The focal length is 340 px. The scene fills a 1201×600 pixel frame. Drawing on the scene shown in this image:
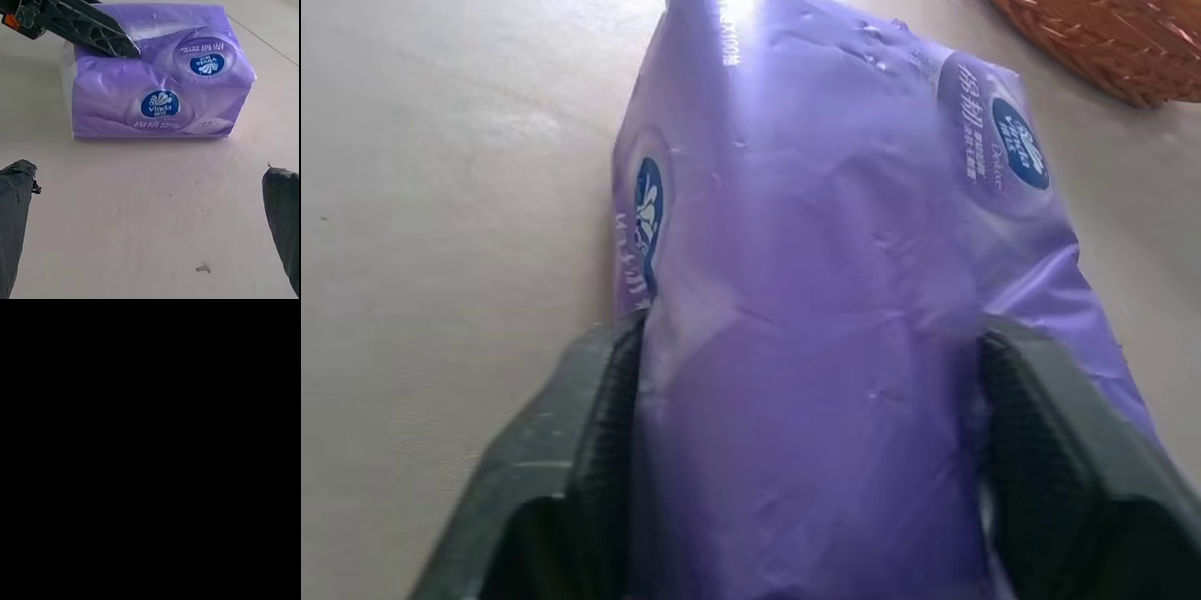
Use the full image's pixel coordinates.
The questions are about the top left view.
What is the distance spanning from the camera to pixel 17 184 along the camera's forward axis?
0.280 feet

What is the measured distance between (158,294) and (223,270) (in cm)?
4.1

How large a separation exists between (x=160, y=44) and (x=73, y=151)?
0.101 m

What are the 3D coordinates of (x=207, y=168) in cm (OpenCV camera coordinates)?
(4.1, 1.4, 25.3)

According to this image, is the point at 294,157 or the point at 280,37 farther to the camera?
the point at 280,37

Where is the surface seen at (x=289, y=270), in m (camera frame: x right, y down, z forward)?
(0.036, 0.031, 0.092)

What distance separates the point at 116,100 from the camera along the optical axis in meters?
0.237

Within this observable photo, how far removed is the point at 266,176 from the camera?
10.7 centimetres

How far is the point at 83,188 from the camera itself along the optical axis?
23.0 centimetres

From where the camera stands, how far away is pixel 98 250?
20.3 centimetres

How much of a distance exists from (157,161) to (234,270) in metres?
0.090

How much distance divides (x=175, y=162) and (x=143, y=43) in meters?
0.090

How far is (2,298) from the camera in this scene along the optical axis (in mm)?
75

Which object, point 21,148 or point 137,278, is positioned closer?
point 137,278

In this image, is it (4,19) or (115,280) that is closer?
(115,280)

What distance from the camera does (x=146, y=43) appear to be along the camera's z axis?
0.250m

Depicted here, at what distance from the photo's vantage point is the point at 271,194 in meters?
0.101
